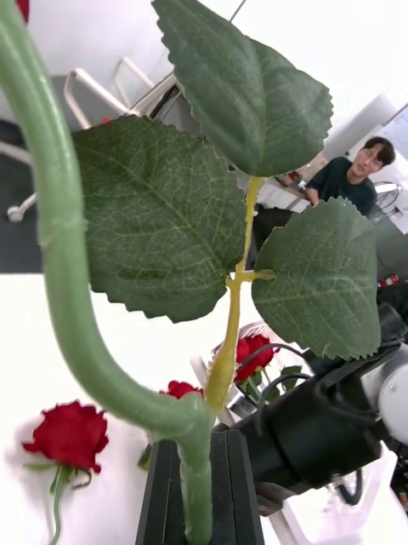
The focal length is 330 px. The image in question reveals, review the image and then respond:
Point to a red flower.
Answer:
(68,255)

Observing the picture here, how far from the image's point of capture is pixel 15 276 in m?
0.493

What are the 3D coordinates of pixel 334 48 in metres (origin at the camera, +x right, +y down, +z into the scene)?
(0.957, -1.624, 2.381)

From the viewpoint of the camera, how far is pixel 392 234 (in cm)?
386.3

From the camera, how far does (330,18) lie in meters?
2.161

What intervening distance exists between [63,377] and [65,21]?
173.5 centimetres

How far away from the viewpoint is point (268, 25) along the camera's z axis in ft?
6.596

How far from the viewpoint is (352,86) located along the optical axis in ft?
9.214

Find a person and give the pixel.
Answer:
(348,178)

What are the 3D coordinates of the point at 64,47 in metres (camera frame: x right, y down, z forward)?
(-0.665, -1.090, 1.591)

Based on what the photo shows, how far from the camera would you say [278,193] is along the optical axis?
400.0 cm

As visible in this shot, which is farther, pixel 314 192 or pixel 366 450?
pixel 314 192

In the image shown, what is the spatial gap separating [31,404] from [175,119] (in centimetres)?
230.4

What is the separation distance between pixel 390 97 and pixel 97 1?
2840 millimetres

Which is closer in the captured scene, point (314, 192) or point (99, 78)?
point (99, 78)

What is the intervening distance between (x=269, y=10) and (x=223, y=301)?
199.1 centimetres

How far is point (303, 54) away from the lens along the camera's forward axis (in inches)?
90.77

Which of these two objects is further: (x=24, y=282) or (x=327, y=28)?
(x=327, y=28)

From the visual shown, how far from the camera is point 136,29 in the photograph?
1667 mm
